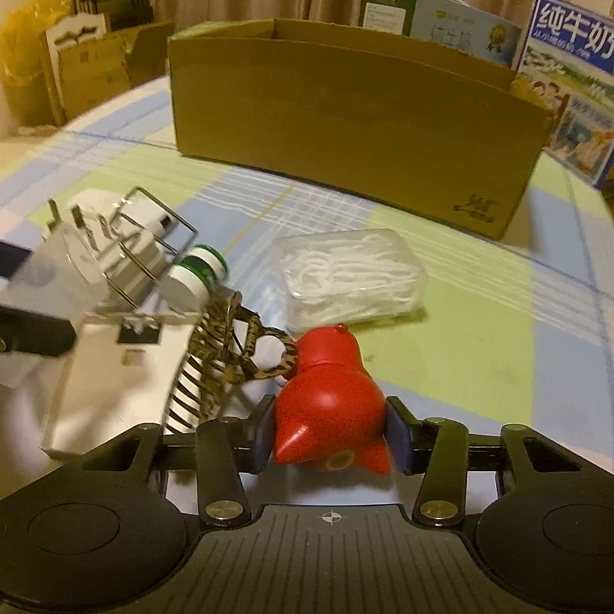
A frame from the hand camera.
Assuming the camera doesn't move, which way should the cardboard box at (420, 127) be pushed sideways so it sits in the horizontal centre of the image? Left.
Does the cardboard box at (420, 127) lie closer to the camera than the red toy at (330, 409), or farther from it? Farther.
To get to the red toy at (330, 409), what vertical direction in the photo does the cardboard box at (420, 127) need to move in? Down.
Does the red toy at (330, 409) have a width larger than 50 mm? Nope.
